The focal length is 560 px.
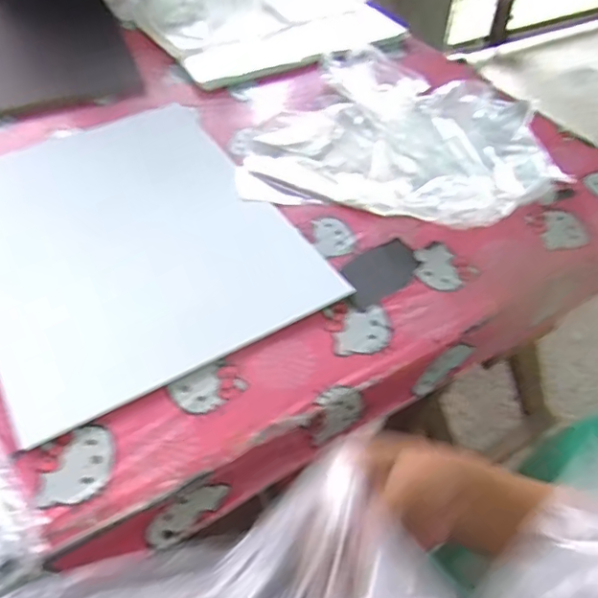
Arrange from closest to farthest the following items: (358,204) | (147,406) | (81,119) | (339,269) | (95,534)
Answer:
(95,534) → (147,406) → (339,269) → (358,204) → (81,119)

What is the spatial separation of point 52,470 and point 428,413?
0.806m

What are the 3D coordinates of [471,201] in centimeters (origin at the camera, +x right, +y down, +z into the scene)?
(21.9, -12.3, 70.9)

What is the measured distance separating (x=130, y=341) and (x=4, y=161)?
0.367 metres

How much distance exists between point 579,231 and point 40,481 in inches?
26.99

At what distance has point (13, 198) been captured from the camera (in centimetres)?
78.4

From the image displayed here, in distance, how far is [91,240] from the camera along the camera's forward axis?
2.487 feet

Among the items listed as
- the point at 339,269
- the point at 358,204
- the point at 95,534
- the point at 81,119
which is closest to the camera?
the point at 95,534

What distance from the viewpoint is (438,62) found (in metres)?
1.077

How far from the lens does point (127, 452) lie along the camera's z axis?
52.9cm

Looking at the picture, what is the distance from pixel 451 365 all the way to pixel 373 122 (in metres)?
0.422

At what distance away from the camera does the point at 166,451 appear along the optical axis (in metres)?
0.528

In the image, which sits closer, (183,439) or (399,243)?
(183,439)

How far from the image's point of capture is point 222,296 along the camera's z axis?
72.7 centimetres

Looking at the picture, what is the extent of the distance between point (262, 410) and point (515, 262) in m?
0.407

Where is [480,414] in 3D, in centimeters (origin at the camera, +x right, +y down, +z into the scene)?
(47.5, 30.2, 146.4)

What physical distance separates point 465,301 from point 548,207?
20.9 cm

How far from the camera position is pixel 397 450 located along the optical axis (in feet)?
1.119

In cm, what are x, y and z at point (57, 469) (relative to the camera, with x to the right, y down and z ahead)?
(-22.4, 15.7, 51.8)

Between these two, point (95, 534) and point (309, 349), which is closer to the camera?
point (95, 534)

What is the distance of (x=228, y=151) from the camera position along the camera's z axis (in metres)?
0.848

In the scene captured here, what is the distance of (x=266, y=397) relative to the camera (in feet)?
1.863
